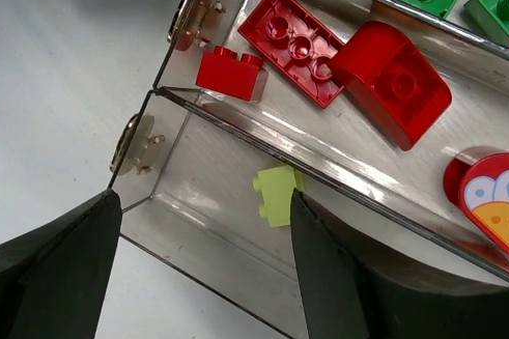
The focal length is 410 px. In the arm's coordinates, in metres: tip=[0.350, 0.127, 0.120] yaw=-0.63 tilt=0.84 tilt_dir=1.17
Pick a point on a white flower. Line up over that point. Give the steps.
White flower: pixel (507, 206)
Going straight down, the gripper lands at: (255, 169)
Gap right in the image ≈ 0.126 m
Gap up in the image ≈ -0.010 m
Image right, in the arm's axes = (cos(yaw), sin(yaw)) = (cos(-0.63), sin(-0.63)) = (0.808, -0.589)
Image up, in the arm's axes = (-sin(yaw), cos(yaw)) = (0.589, 0.808)
Move = gap right × image right + gap up × image up = 0.126 × (0.808, -0.589) + (-0.010) × (0.589, 0.808) = (0.096, -0.082) m
Target = tip + move = (0.350, 0.127) + (0.096, -0.082) = (0.446, 0.045) m
Distance to move = √(0.096² + (-0.082)²) = 0.126 m
Lined up before the move (within 0.02 m)? 0.126 ≥ 0.02, so no
